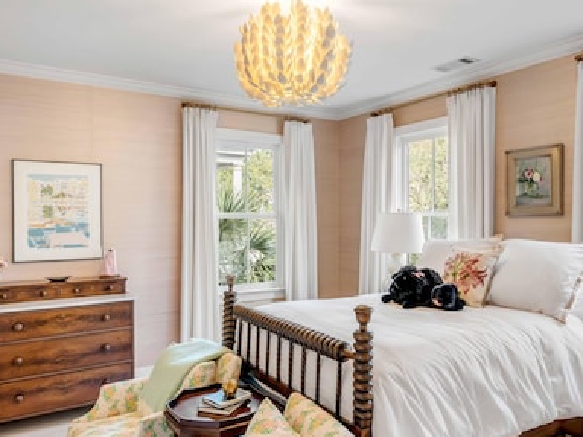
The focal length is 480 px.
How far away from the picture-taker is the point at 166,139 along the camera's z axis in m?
4.36

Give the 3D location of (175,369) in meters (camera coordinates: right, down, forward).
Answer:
(-0.59, 0.76, 2.48)

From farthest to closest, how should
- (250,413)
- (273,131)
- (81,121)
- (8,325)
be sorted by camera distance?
(273,131) > (81,121) > (8,325) > (250,413)

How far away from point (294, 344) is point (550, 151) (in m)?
2.28

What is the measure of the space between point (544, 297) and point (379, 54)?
1974 millimetres

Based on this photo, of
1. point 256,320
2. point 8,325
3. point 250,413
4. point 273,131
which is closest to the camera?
point 250,413

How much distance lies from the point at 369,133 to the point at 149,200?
7.26 feet

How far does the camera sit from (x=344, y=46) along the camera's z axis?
2.38m

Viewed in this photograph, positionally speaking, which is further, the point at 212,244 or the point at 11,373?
the point at 212,244

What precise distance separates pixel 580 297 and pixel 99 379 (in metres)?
3.24

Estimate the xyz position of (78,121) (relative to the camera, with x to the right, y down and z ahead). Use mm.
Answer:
(-1740, -798, 3983)

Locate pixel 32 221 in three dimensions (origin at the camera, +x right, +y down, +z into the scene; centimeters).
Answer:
(-201, 2, 380)

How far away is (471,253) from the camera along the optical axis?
123 inches

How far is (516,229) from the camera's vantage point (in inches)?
140

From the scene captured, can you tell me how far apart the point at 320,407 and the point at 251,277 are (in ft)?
9.53

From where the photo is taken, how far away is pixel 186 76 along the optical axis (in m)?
4.04

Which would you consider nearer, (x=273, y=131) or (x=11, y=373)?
(x=11, y=373)

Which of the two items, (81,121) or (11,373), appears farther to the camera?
(81,121)

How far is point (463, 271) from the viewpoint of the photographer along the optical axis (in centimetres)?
305

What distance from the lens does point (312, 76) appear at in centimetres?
232

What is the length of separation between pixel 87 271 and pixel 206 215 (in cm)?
108

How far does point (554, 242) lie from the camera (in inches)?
122

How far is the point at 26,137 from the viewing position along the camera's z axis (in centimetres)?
379
